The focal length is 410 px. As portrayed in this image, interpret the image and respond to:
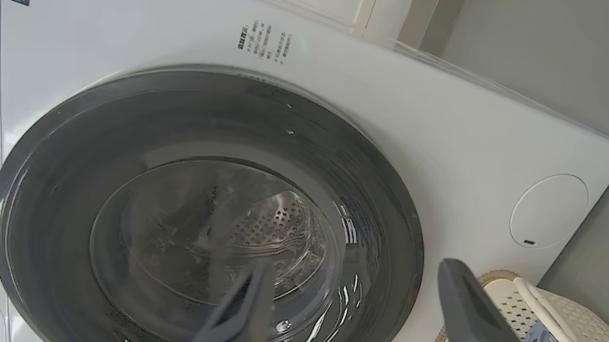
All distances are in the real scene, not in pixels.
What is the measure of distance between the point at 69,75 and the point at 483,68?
31.05 inches

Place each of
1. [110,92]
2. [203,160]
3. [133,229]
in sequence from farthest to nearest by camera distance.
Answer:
[133,229] > [203,160] > [110,92]

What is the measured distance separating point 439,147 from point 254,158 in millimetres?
194

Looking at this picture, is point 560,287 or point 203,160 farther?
point 560,287

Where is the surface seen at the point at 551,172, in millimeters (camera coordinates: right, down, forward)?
(286, 1, 461)

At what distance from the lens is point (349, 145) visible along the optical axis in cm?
39.2

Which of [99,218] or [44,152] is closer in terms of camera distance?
[44,152]

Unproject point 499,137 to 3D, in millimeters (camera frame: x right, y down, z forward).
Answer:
(210, -37, 439)

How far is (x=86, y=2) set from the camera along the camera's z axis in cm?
37.3

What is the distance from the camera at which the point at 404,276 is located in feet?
1.52

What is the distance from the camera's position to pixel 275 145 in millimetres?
400

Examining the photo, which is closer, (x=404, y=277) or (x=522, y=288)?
(x=522, y=288)

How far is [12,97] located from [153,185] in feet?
0.48

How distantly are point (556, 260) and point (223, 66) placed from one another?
497 millimetres

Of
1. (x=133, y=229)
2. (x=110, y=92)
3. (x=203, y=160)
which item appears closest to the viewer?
(x=110, y=92)

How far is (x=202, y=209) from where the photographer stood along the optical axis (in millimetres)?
515

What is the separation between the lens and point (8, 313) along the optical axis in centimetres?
51.3

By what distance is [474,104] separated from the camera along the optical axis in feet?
1.38

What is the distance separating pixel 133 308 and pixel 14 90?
280 millimetres

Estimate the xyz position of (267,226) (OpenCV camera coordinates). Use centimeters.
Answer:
(-4.7, 7.2, 53.5)

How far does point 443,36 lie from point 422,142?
75.9cm

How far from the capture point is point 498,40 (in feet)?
2.85

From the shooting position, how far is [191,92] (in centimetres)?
35.6
